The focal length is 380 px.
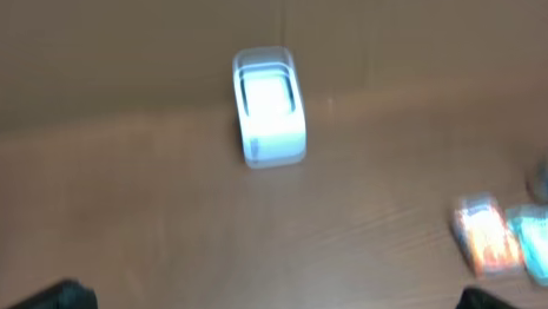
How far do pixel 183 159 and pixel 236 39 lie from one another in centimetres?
20.1

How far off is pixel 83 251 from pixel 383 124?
46.2 cm

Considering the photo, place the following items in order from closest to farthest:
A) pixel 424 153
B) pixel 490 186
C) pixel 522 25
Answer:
pixel 490 186 < pixel 424 153 < pixel 522 25

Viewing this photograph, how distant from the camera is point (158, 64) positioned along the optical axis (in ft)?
1.961

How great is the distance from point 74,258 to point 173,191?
14.3cm

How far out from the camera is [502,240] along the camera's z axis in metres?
0.436

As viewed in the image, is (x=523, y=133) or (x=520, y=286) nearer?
(x=520, y=286)

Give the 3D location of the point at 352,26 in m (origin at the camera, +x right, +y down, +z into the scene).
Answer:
(0.124, -0.202, 0.612)

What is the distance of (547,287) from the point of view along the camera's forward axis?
1.392 feet

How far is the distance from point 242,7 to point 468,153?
0.394 meters

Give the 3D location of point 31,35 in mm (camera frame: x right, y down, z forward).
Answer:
(-338, -165, 531)

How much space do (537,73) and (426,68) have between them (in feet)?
0.683

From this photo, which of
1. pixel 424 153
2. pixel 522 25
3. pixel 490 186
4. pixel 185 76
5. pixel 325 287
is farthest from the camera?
pixel 522 25

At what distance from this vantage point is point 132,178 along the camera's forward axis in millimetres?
531

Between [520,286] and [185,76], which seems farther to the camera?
[185,76]

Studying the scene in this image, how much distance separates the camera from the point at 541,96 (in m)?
0.659

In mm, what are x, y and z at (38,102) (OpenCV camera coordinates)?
(-376, -83, 605)

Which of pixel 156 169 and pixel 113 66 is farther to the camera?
pixel 113 66

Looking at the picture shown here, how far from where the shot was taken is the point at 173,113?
62.6cm

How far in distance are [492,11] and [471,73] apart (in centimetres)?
11.1

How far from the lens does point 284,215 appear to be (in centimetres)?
49.1

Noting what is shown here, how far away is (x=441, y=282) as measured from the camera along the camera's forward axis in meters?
0.428

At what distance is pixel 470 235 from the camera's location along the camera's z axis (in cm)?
44.4
